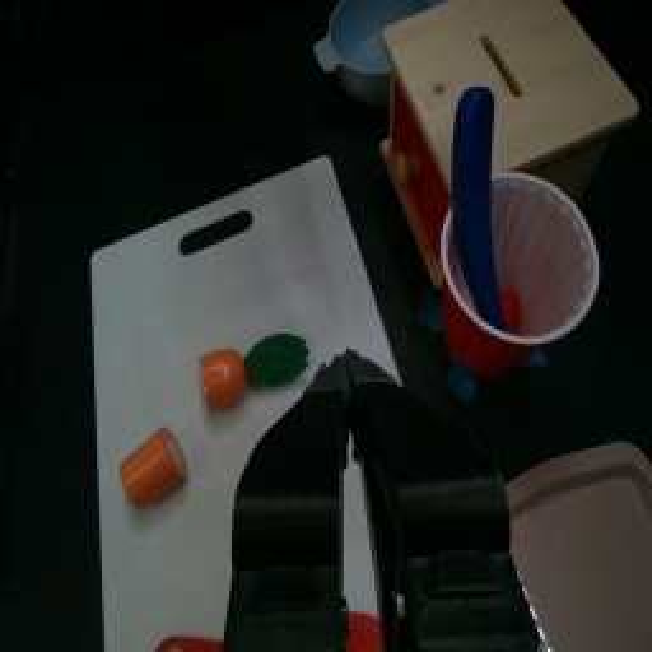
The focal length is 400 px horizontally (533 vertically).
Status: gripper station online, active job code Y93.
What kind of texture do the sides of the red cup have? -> Vertical ridges
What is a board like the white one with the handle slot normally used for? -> Cutting food on
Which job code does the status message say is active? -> Y93
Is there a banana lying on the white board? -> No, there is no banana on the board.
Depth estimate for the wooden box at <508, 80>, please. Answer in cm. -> 32.4
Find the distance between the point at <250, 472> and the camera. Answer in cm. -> 7.8
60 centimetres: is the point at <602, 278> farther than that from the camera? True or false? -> false
